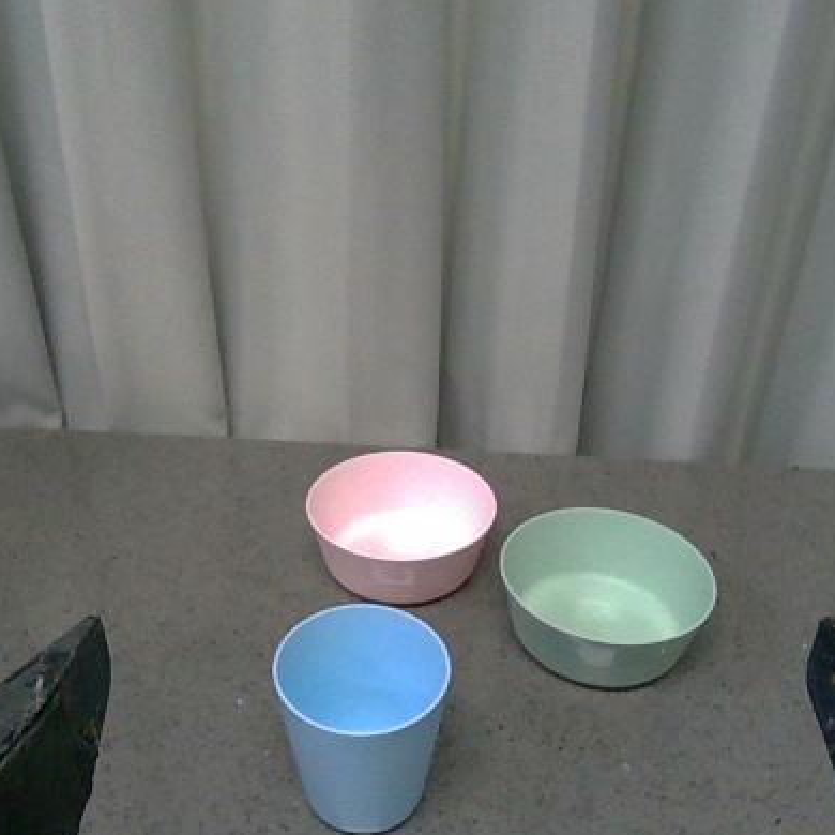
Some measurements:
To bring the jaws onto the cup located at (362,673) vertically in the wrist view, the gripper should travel 231 millimetres down.
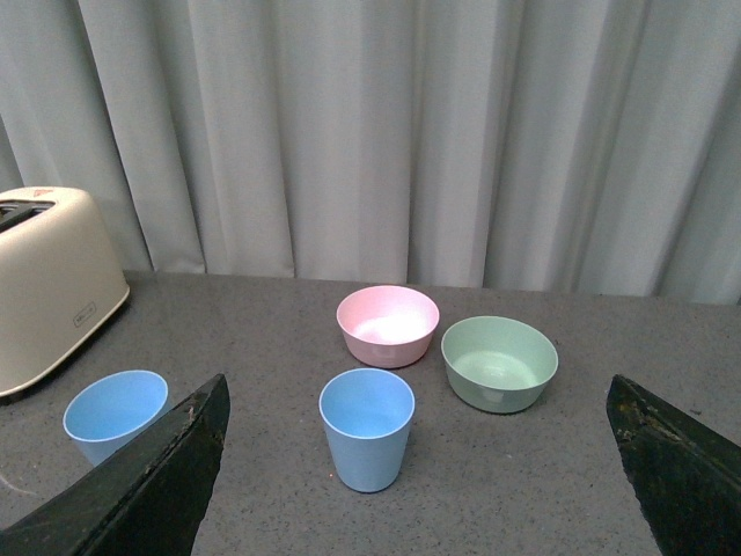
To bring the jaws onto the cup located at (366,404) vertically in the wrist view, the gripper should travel 231 millimetres down.
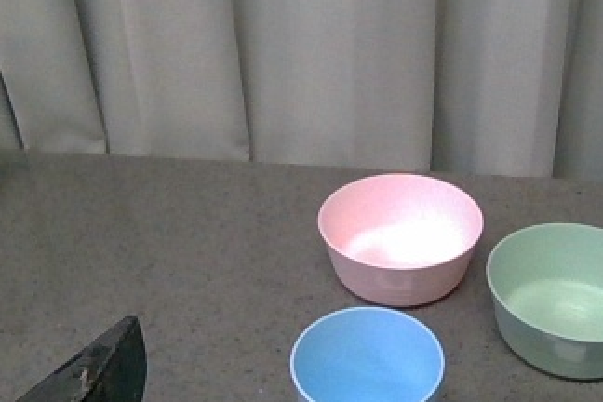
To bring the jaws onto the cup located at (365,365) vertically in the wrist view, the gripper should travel 231 millimetres down.
